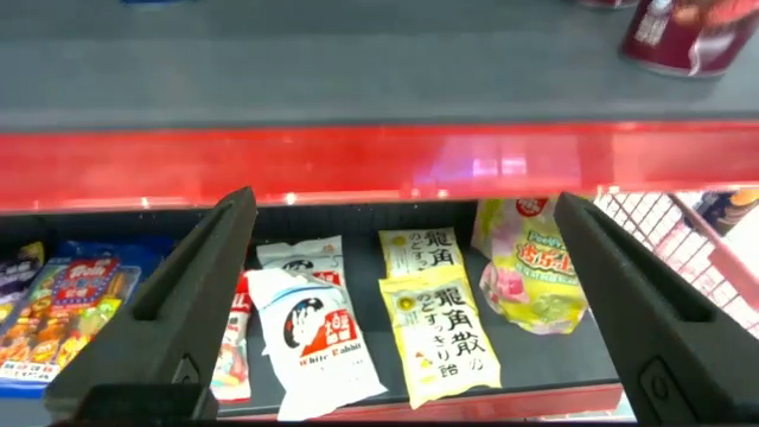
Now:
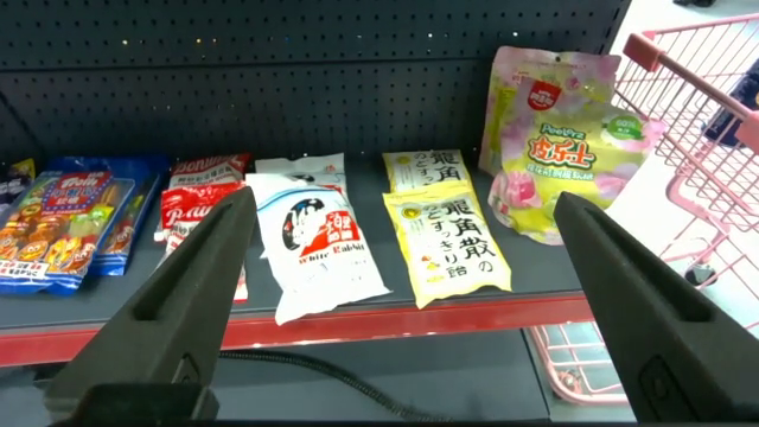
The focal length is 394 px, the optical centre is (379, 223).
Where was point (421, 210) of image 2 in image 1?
[415, 300]
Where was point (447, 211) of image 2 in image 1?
[440, 302]
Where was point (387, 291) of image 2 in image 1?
[383, 390]
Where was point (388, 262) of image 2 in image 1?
[384, 355]
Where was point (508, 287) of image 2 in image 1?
[497, 384]
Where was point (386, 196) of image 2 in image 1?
[381, 282]
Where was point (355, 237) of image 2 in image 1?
[352, 337]
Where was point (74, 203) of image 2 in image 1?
[82, 296]
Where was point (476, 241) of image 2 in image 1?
[467, 336]
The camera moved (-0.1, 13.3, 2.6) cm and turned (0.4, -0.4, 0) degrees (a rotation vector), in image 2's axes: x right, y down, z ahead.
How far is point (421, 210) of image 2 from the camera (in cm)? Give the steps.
Same point in image 1: (415, 300)
Lens distortion: small
With the camera's turn undone = (415, 300) rotated by (-0.4, 0.4, 0) degrees = (418, 303)
Parallax in y = 303 − 210 = 93 px
Pixels from centre = 303 − 223 = 80 px
Depth = (focal length × move down − pixels from centre × move ahead) / parallax = (394 × 13.3 − 80 × 2.6) / 93 = (5240.2 − 208) / 93 = 5032.2 / 93 = 54.1 cm
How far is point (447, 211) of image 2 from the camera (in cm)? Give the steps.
Same point in image 1: (440, 302)
Lens distortion: small
With the camera's turn undone = (440, 302) rotated by (-0.4, 0.4, 0) degrees = (443, 305)
Parallax in y = 305 − 211 = 94 px
Pixels from centre = 305 − 223 = 82 px
Depth = (focal length × move down − pixels from centre × move ahead) / parallax = (394 × 13.3 − 82 × 2.6) / 94 = (5240.2 − 213.2) / 94 = 5027 / 94 = 53.5 cm
